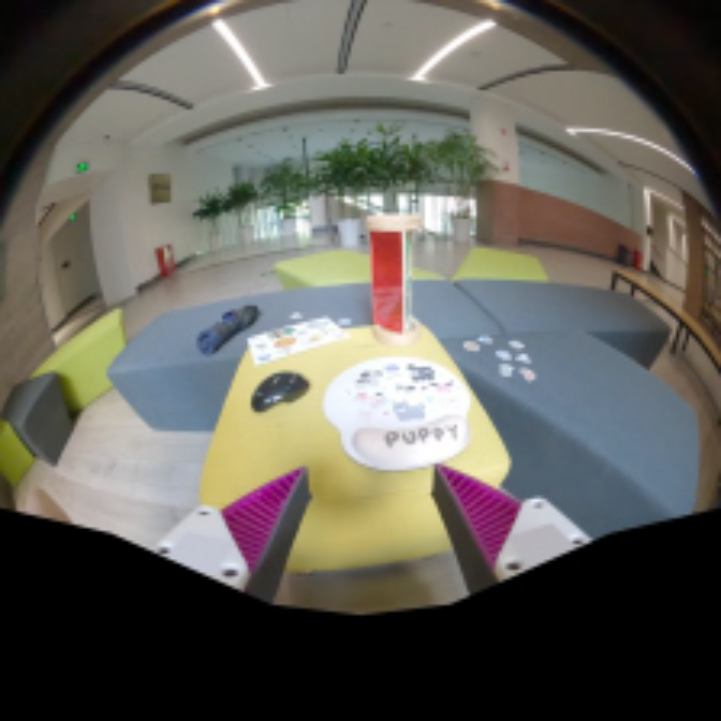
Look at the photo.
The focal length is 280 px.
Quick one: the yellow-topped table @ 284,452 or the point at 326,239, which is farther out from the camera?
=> point at 326,239
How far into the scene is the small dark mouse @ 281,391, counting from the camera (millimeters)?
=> 433
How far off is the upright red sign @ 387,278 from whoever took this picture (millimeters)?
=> 512
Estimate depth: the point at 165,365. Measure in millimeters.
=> 684
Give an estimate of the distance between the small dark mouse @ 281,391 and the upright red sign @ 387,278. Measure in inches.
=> 11.0
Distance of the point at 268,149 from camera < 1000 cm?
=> Yep.
